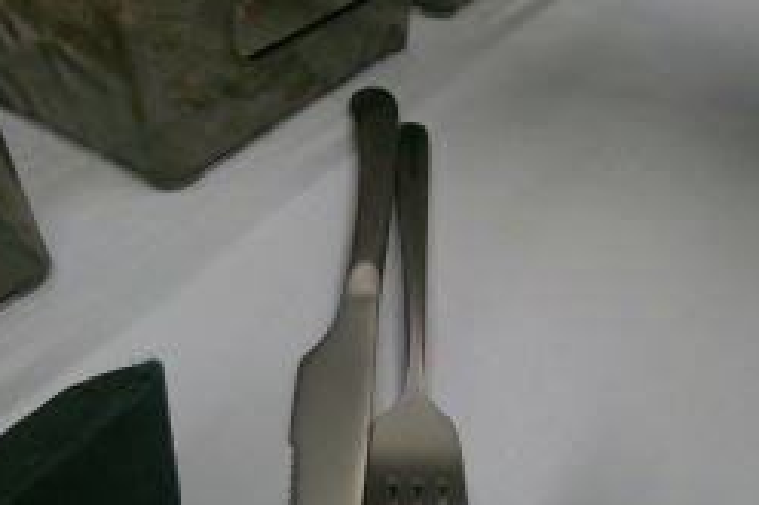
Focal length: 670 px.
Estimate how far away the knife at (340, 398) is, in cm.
17.6
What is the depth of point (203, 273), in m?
0.20
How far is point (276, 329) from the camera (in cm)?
19.1
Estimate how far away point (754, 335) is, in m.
0.21
